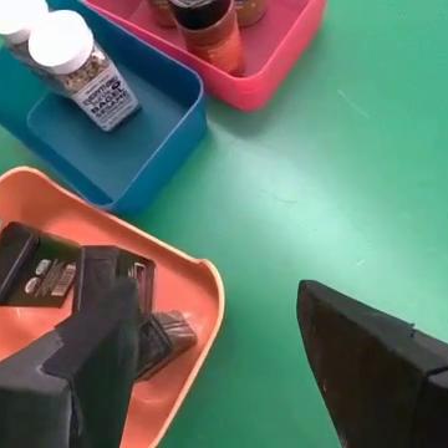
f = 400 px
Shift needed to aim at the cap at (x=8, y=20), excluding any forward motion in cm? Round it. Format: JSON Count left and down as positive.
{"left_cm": 14, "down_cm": -10}
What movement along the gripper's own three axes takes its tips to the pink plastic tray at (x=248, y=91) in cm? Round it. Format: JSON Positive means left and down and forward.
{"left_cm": -4, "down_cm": -4, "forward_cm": 24}
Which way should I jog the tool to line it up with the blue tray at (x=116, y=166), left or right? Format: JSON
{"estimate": "left"}
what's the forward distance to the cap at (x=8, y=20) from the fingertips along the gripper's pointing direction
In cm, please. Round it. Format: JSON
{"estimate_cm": 24}
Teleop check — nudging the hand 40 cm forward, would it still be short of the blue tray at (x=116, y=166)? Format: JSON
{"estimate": false}
